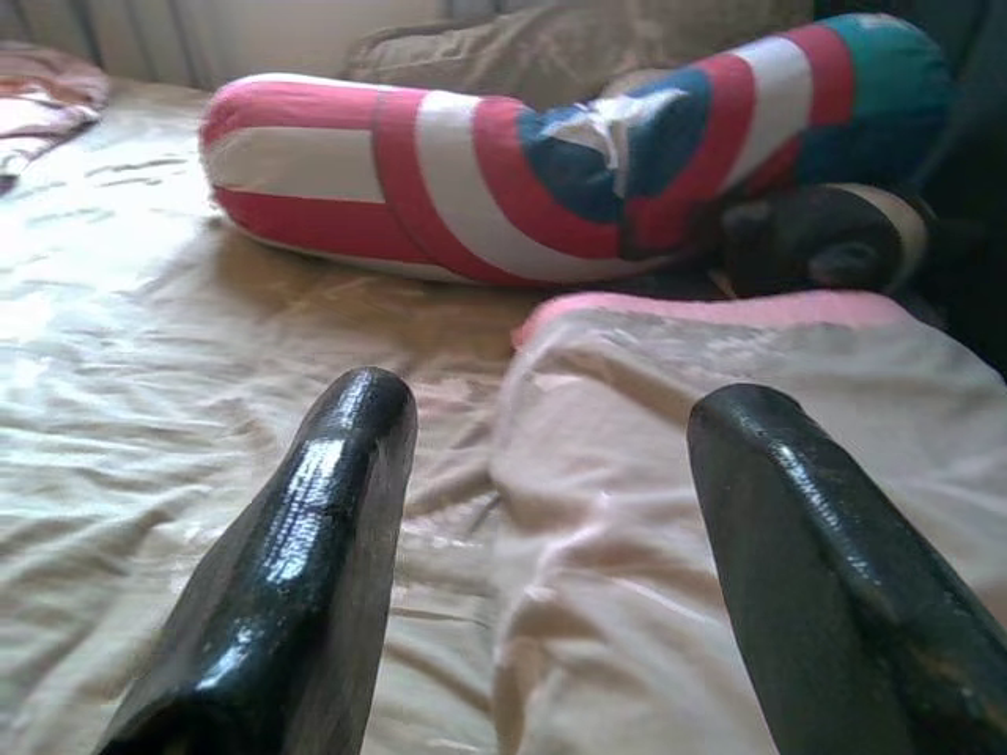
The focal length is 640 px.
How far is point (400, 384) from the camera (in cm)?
10.0
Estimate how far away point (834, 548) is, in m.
0.064
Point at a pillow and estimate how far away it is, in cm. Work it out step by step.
Pixel: (414, 181)
Endpoints: (218, 200), (941, 126)
Apparent span = √((941 − 218)² + (200 − 126)²) = 727 px
Physical span ≈ 82.2 cm
Depth = focal length × physical span / apparent span = 640 × 82.2 / 727 = 72.4 cm
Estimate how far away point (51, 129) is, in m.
0.976
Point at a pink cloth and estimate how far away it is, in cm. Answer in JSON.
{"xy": [54, 93], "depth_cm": 104.3}
